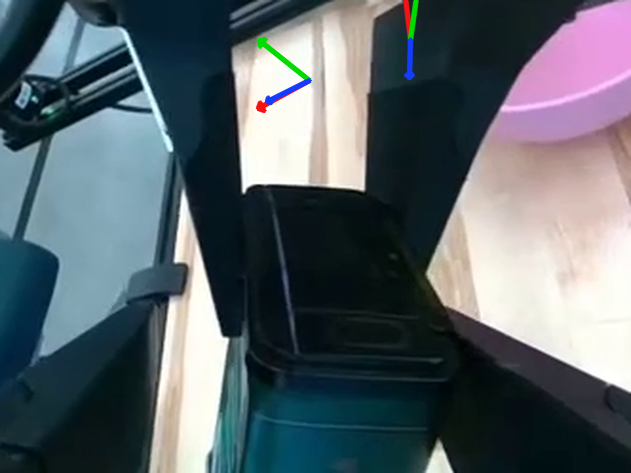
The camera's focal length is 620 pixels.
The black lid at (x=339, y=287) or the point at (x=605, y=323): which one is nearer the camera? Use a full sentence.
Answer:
Of the black lid at (x=339, y=287) and the point at (x=605, y=323), the lower depth value goes to the black lid at (x=339, y=287).
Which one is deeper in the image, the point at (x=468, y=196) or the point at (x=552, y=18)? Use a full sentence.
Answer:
As for the point at (x=552, y=18) and the point at (x=468, y=196), the farther away is the point at (x=468, y=196).
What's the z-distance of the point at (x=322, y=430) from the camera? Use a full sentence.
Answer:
The camera is separated from the point at (x=322, y=430) by 89 millimetres.
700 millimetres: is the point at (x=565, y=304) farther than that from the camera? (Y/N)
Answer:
N.
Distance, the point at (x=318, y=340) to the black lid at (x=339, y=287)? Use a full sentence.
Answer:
The estimated distance from the black lid at (x=339, y=287) to the point at (x=318, y=340) is 14 millimetres.
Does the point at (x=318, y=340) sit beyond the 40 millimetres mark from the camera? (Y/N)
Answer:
Y.
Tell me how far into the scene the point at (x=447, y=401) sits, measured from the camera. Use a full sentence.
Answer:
From where the picture was taken, the point at (x=447, y=401) is about 93 millimetres away.
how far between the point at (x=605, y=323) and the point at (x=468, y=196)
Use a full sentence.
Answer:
A straight line from the point at (x=605, y=323) to the point at (x=468, y=196) would be 112 millimetres long.
